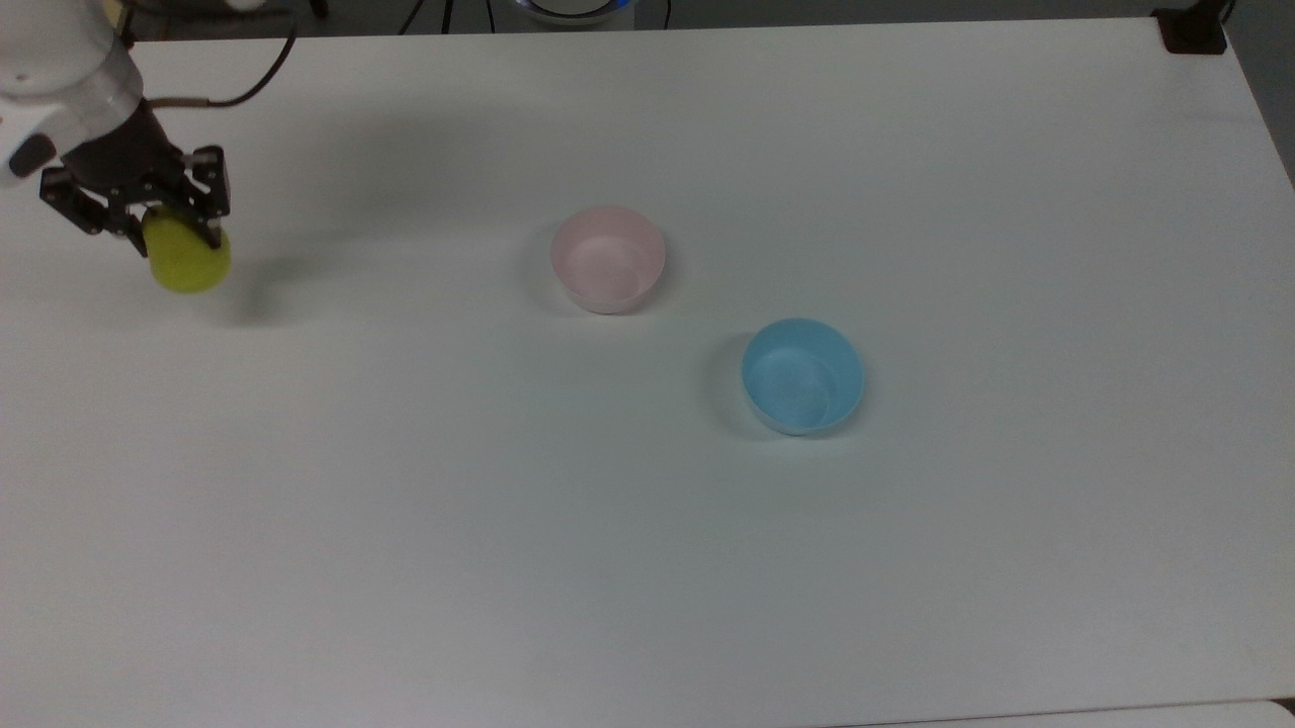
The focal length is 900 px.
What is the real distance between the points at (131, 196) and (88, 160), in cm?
7.7
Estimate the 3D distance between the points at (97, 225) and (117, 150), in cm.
12.3
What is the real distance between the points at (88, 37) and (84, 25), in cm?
0.8
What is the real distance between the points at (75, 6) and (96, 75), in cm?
4.6
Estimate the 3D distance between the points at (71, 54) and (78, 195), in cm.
18.8
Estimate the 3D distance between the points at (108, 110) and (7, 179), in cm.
7.8
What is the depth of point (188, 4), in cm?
56.7
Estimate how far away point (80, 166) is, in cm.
65.8
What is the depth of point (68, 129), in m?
0.61
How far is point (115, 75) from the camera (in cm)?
61.5
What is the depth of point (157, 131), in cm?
68.5
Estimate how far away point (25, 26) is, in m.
0.55
